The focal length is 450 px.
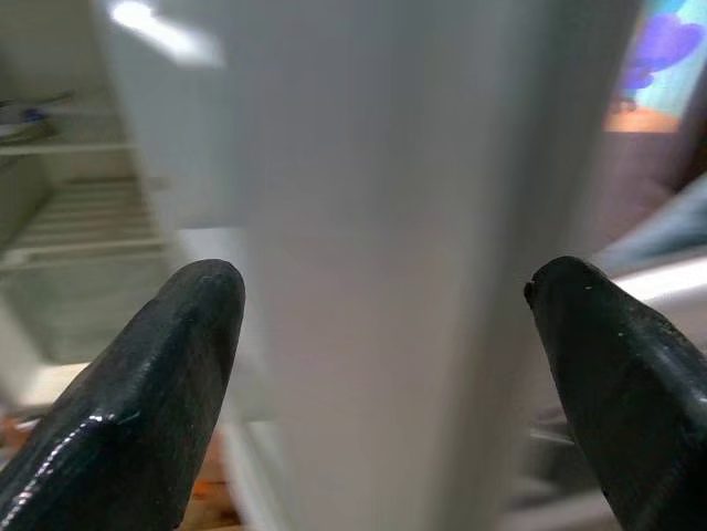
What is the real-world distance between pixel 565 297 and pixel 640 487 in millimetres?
34

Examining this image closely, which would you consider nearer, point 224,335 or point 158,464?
point 158,464

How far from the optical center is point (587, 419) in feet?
0.251

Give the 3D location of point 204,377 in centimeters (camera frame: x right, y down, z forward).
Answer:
(-2.5, 2.0, 7.6)

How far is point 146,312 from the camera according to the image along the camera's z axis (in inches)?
2.90

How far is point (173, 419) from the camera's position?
65 millimetres

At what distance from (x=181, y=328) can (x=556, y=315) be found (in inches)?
2.74

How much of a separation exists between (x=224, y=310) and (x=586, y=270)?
70 mm

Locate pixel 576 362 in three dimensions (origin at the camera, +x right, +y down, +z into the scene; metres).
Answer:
(0.041, 0.019, 0.081)

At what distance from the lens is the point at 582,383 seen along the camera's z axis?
0.258ft

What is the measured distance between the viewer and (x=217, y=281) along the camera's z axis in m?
0.085

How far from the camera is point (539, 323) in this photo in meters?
0.096

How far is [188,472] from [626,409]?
70 mm

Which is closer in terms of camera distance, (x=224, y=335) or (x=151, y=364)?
(x=151, y=364)

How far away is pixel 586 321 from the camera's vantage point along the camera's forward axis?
79 millimetres

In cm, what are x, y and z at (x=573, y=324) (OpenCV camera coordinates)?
(4.1, 1.2, 8.3)

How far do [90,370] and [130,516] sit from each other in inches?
0.81

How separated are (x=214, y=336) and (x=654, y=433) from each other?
69mm

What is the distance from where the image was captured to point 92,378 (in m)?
0.060

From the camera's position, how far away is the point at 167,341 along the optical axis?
2.61 inches
